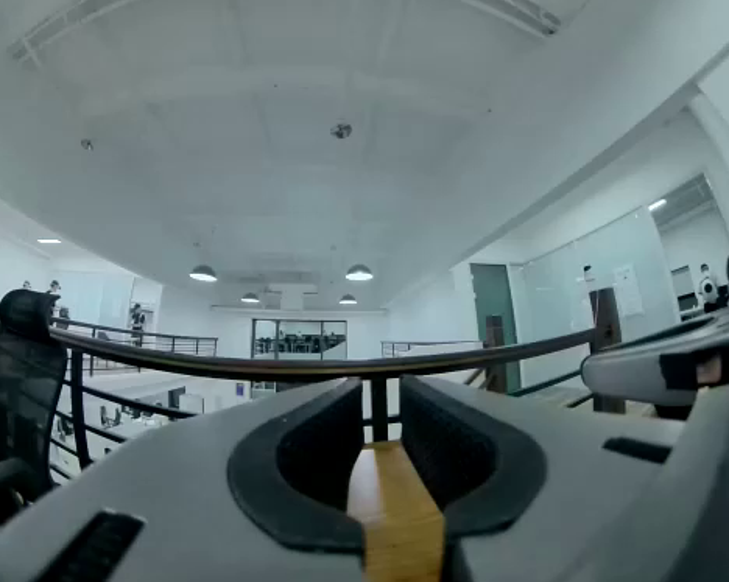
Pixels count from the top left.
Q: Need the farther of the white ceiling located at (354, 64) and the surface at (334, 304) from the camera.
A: The surface at (334, 304).
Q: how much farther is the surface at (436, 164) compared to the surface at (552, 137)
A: About 1.44 m.
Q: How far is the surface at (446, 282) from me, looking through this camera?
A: About 4.12 m.
